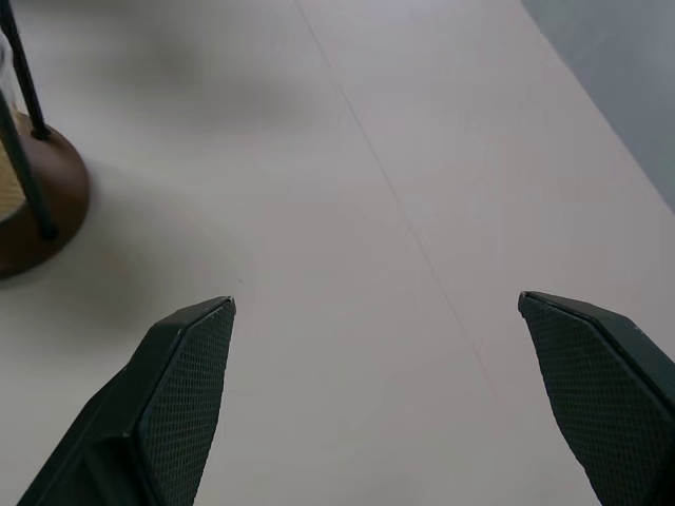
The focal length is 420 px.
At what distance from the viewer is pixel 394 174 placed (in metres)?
0.365

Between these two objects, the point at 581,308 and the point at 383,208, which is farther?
the point at 383,208

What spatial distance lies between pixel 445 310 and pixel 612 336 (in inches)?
10.10

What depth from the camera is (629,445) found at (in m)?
0.065

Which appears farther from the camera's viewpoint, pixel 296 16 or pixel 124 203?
pixel 296 16

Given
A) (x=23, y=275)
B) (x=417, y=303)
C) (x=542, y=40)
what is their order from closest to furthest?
1. (x=23, y=275)
2. (x=417, y=303)
3. (x=542, y=40)

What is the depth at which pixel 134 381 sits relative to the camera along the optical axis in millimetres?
64

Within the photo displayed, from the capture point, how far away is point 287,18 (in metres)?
0.399

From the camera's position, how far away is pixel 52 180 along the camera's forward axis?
22.6cm

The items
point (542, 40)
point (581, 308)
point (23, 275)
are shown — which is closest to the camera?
point (581, 308)

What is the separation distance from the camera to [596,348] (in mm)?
73

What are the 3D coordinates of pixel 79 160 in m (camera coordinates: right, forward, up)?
(-0.149, 0.243, 0.054)

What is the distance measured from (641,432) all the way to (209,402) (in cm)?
7.4

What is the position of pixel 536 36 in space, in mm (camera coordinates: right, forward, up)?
(295, 603, 315)

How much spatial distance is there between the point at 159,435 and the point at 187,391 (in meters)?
0.010

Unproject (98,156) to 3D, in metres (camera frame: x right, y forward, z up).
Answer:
(-0.144, 0.254, 0.059)

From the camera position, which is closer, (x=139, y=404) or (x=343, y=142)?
(x=139, y=404)

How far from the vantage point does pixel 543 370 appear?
9.2cm

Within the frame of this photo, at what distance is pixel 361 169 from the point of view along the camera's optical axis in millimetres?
352

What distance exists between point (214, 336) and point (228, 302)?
1.2cm

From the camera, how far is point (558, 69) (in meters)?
0.588

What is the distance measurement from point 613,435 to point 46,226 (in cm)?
24.2

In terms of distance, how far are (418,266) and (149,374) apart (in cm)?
28.5
